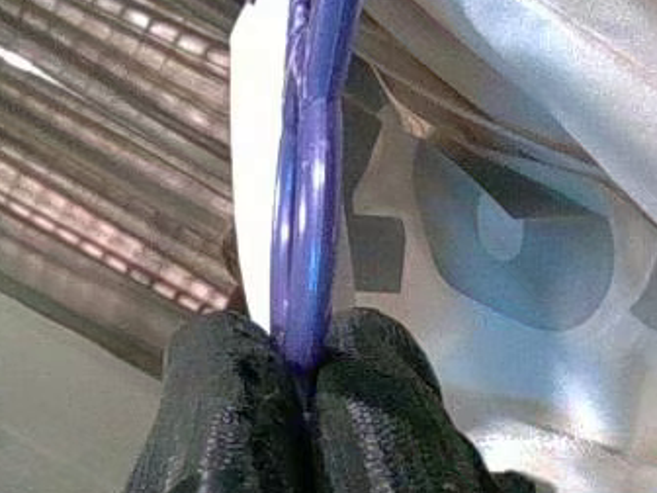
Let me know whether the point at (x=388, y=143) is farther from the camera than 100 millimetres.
Yes
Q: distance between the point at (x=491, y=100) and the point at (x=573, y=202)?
58 millimetres
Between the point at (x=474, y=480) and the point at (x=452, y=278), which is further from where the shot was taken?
The point at (x=452, y=278)
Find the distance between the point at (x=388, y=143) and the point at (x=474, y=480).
144 millimetres
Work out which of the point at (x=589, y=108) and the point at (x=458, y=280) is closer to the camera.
The point at (x=589, y=108)
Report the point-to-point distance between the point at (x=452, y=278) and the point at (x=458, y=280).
2 millimetres
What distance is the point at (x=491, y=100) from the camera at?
185 millimetres
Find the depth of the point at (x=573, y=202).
230 millimetres
